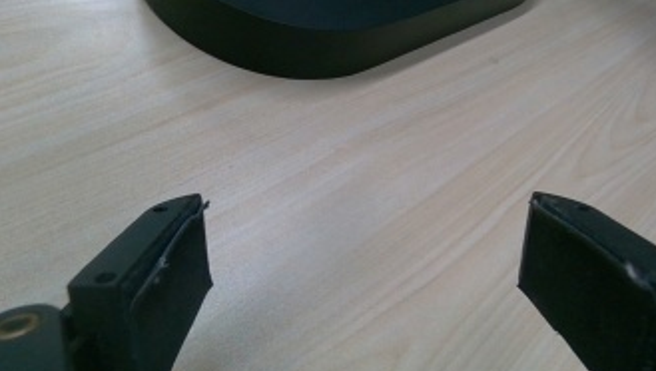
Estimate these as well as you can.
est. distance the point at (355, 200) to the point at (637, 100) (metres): 0.22
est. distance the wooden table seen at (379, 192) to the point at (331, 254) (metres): 0.04
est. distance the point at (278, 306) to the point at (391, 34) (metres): 0.14
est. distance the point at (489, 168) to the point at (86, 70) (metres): 0.18
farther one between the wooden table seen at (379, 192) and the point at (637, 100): point at (637, 100)
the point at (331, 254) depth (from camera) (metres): 0.16
